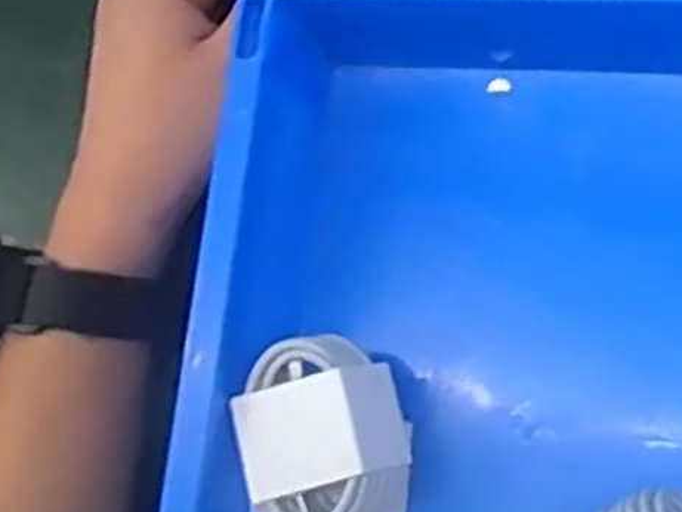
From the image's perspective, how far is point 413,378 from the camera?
1.184 ft

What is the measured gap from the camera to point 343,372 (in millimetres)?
326

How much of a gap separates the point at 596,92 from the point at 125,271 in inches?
7.31

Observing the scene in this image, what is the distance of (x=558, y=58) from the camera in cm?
37.0

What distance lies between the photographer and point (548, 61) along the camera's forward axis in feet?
1.225

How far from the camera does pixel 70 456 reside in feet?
1.222

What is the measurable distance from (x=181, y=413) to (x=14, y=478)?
0.076m

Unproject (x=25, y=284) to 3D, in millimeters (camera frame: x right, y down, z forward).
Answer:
(-102, 11, 373)

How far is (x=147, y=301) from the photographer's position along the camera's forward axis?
38.5 cm

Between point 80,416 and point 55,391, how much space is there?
0.039 feet

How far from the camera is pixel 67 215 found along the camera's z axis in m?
0.387

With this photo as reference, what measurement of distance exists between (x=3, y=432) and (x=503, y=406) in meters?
0.171

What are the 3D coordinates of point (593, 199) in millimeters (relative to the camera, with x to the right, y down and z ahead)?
(96, -22, 353)

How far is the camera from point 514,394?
359 millimetres

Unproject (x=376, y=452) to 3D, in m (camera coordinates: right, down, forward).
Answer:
(0.013, 0.065, 0.322)

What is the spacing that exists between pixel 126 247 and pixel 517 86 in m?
0.157

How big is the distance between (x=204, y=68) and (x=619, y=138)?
6.07 inches

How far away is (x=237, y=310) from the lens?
0.340 m
